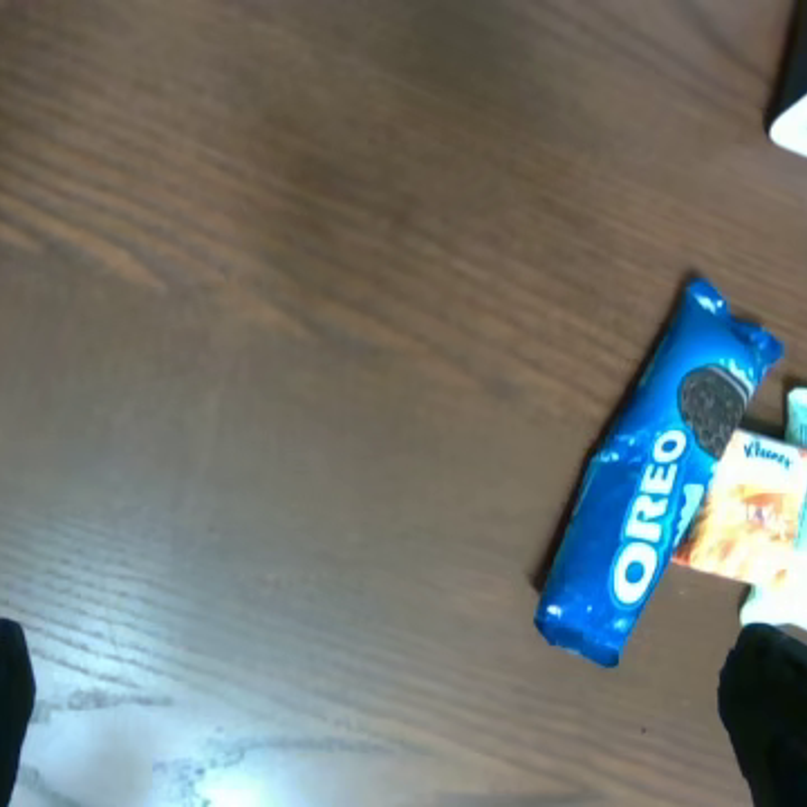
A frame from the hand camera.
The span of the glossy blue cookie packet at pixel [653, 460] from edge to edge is 5.3 centimetres.
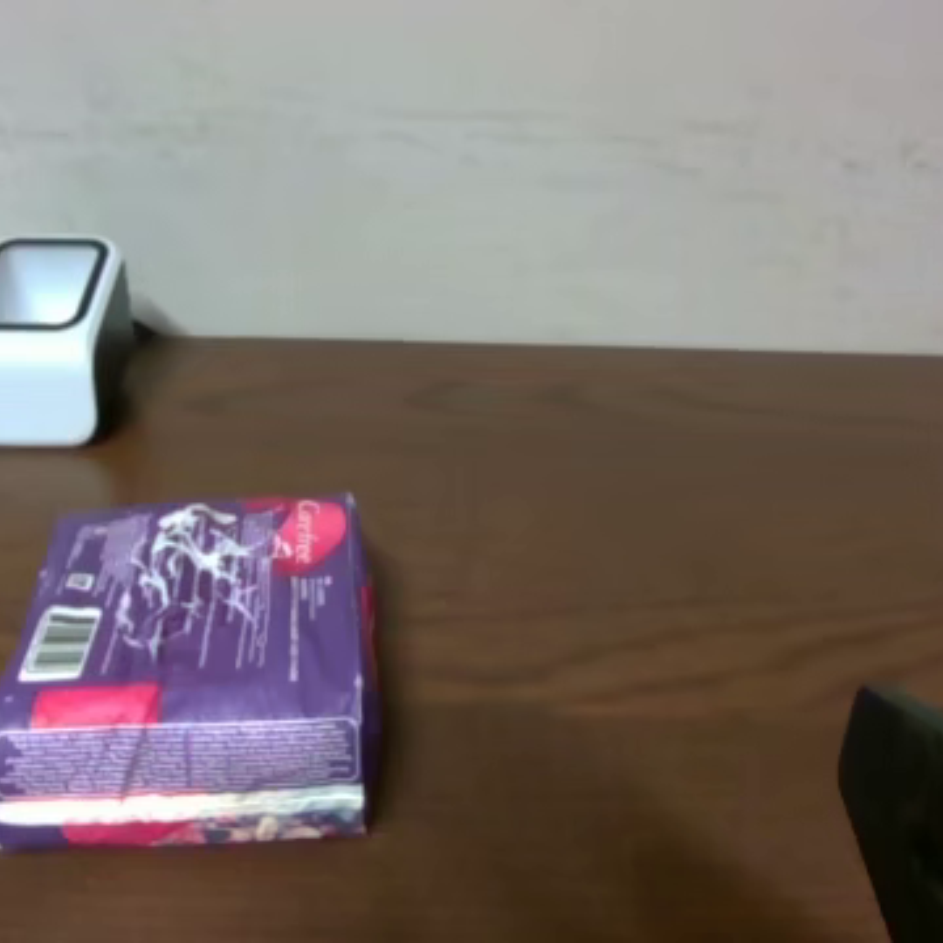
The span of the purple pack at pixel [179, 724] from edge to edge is 11.0 centimetres.
